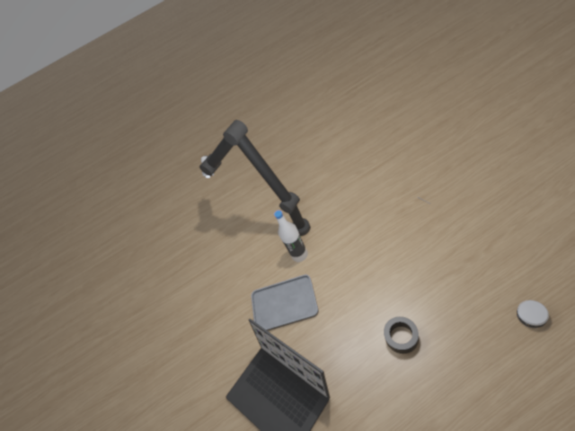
Find the depth of the tray located at <285, 303>. Answer in m. Round it.
Approximately 1.5 m.
what is distance of pixel <150, 404> to the camera
Answer in m. Round it.
1.4 m.
Can you estimate how far the tray located at <285, 303> is from pixel <308, 391> (m)? Round it.
My estimate is 0.4 m.
Depth-wise, which is further back, the can located at <532, 313> or the bottle located at <291, 238>?
The bottle is farther.
